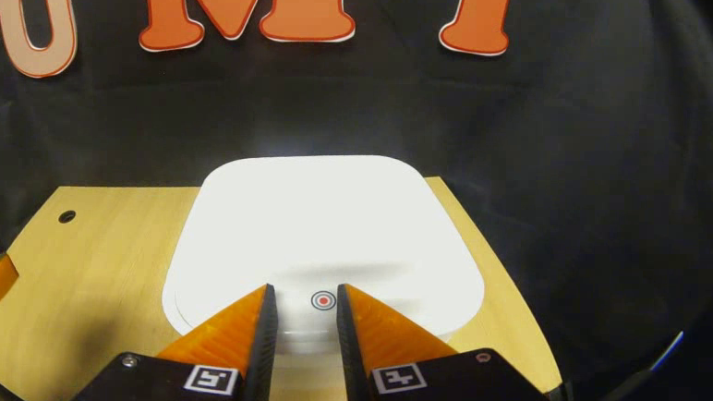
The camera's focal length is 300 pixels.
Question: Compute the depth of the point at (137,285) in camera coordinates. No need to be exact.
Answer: about 15 inches

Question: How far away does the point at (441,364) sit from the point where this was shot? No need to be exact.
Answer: about 3 inches

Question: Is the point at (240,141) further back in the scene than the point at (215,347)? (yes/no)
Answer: yes

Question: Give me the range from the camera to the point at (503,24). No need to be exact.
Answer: about 16 inches

